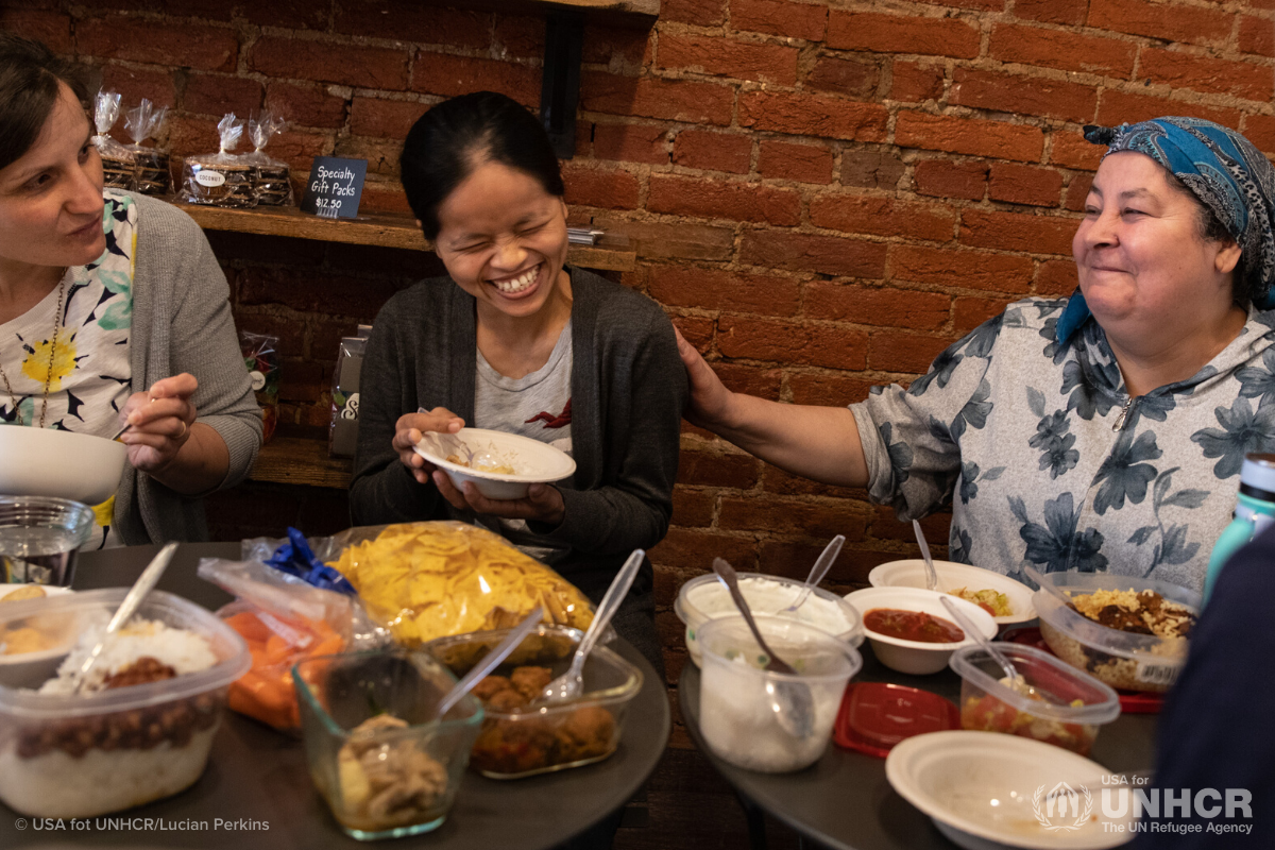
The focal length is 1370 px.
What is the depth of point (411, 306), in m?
1.695
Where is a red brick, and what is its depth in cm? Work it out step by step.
Position in the image: (158, 43)
Edges: (75, 34), (237, 51)
Span in pixels = √((237 - 75)² + (51 - 34)²) = 163 px
True span ≈ 23.3 cm
Depth = focal length × true span / span in pixels = 1370 × 23.3 / 163 = 195.8 cm
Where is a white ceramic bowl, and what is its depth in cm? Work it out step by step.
Position in the image: (958, 580)
Edges: (873, 567), (1034, 605)
Span in pixels = √((1034 - 873)² + (605 - 567)²) = 165 px
True span ≈ 16.8 cm
Depth = focal length × true span / span in pixels = 1370 × 16.8 / 165 = 139.5 cm
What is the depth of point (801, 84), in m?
2.024
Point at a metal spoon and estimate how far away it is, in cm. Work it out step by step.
Position in the image: (783, 692)
Edges: (718, 558), (809, 735)
Span in pixels = √((809 - 718)² + (735 - 558)²) = 199 px
True span ≈ 14.7 cm
Depth = focal length × true span / span in pixels = 1370 × 14.7 / 199 = 101.2 cm
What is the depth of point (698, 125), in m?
2.024
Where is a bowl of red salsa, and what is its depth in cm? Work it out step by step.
Position in the image: (916, 627)
Edges: (846, 599), (993, 636)
Span in pixels = √((993 - 846)² + (636 - 599)²) = 152 px
True span ≈ 13.6 cm
Depth = focal length × true span / span in pixels = 1370 × 13.6 / 152 = 122.6 cm
